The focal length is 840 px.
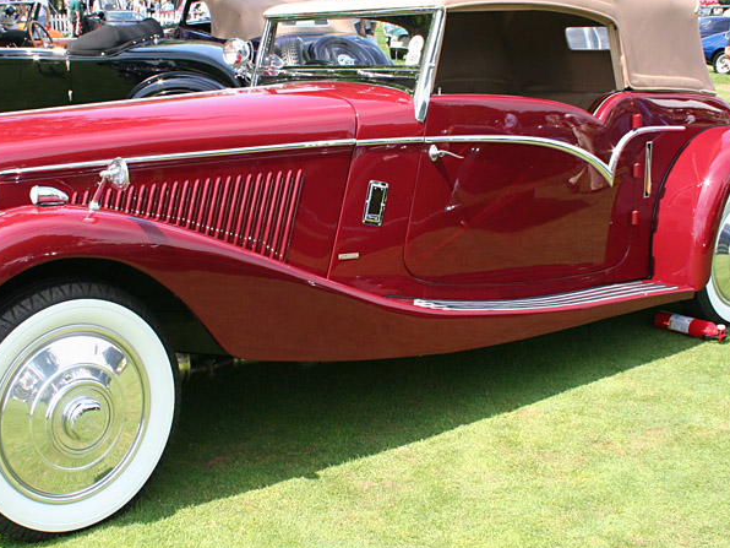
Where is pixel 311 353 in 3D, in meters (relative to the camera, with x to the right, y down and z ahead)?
(-0.20, 0.29, 3.07)

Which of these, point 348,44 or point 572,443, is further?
point 348,44

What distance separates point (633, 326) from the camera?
4.76 m

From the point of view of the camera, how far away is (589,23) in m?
4.09

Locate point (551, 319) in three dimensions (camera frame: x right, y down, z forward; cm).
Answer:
(81, 19, 376)

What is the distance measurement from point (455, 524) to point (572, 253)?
5.38ft

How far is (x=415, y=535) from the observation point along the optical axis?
2717 millimetres

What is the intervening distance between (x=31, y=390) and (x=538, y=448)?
6.24ft

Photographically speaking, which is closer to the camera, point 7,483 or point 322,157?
point 7,483

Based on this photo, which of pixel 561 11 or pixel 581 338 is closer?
pixel 561 11

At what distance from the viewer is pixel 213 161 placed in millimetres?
2955

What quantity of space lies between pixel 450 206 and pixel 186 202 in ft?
3.64

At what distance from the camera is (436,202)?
341 centimetres

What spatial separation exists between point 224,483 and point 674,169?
279 cm

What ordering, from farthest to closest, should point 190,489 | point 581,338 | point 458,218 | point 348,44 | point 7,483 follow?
point 348,44, point 581,338, point 458,218, point 190,489, point 7,483

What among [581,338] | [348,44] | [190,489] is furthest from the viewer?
[348,44]

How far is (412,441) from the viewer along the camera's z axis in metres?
3.35

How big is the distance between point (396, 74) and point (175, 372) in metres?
1.65

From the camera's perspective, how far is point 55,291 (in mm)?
2460

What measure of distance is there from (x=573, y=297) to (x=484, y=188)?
0.76 metres

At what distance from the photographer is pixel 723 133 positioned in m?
4.50

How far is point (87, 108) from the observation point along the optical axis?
319cm

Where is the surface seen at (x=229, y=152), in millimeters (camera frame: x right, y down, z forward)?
(-489, -437, 2974)
